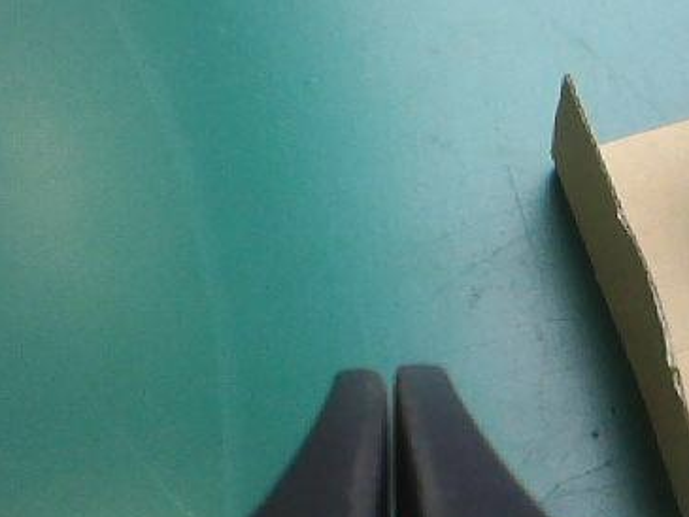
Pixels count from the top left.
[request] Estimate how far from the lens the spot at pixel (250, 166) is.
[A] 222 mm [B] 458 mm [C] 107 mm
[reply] [B]
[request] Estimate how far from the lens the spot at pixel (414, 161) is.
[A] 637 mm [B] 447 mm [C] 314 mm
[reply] [B]
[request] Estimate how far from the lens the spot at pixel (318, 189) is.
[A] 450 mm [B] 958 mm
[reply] [A]
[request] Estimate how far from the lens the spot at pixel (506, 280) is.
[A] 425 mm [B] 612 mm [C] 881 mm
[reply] [A]
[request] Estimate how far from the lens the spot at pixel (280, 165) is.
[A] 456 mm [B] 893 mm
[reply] [A]
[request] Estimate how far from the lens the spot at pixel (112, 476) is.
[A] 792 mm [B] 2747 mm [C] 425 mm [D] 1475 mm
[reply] [C]
